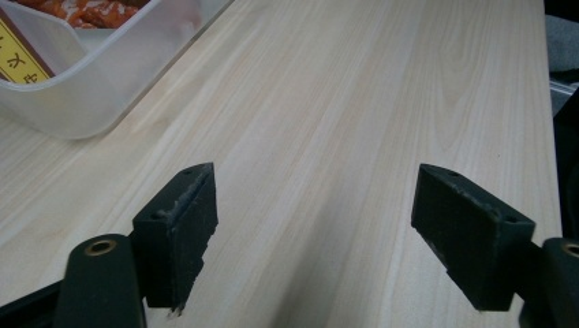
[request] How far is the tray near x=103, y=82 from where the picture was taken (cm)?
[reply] 15.2cm
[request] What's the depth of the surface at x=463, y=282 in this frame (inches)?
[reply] 3.1in
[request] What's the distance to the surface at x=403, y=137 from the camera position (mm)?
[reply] 191mm
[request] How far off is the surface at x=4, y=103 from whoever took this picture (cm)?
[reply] 14.0cm
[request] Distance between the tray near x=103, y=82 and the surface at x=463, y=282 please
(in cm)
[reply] 17.7cm
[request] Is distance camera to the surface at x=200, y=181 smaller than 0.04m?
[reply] no
